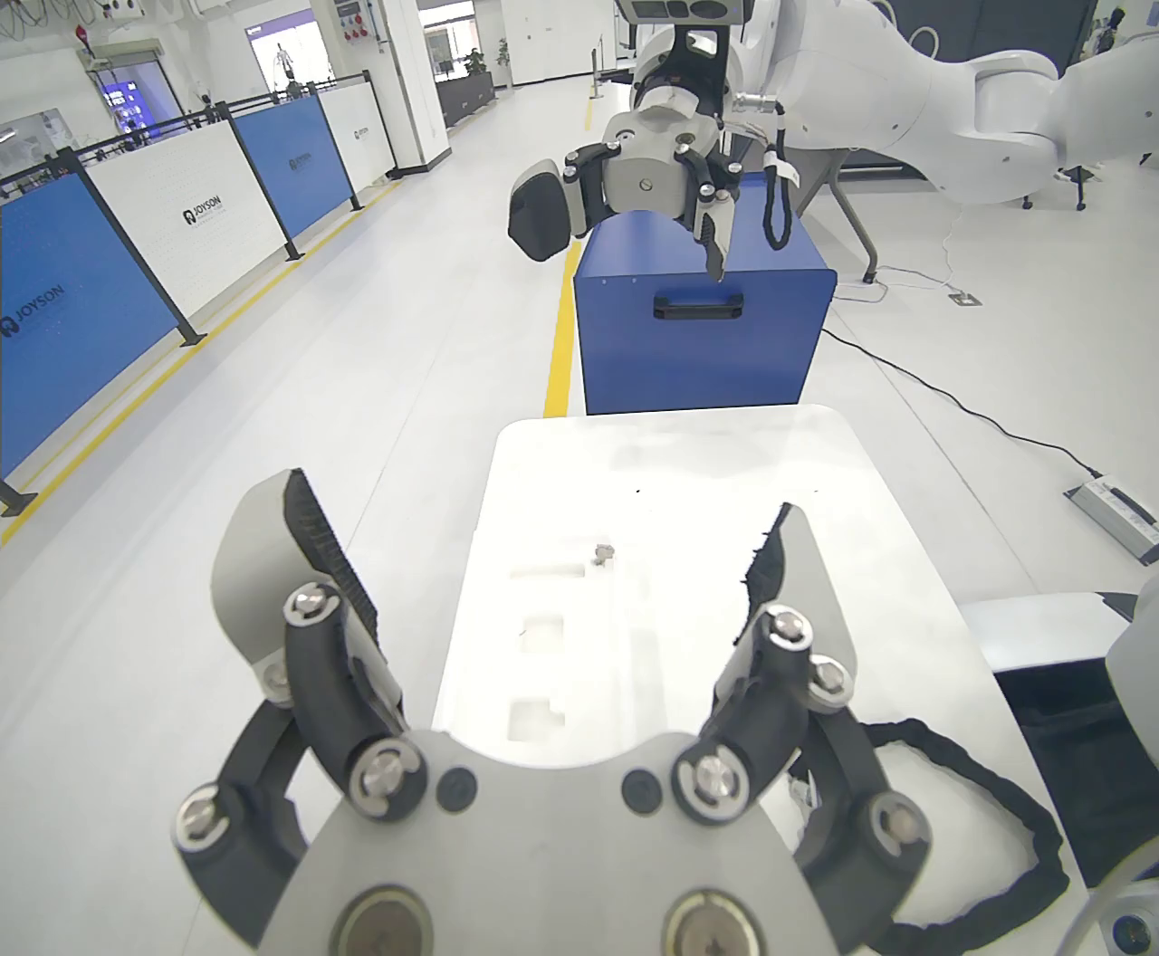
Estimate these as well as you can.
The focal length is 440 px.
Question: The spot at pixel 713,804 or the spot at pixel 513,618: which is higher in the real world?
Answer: The spot at pixel 713,804

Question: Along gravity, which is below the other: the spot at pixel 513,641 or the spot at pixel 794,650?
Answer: The spot at pixel 513,641

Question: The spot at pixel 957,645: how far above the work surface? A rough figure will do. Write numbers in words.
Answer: Zero centimetres

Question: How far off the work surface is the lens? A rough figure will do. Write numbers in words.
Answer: Forty-nine centimetres

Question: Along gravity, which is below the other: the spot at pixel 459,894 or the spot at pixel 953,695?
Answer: The spot at pixel 953,695

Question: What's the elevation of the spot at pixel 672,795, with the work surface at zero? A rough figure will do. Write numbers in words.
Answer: Forty-two centimetres

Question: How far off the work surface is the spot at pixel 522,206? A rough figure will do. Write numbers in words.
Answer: Forty-two centimetres

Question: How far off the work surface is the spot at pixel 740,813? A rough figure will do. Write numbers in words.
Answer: Forty-two centimetres

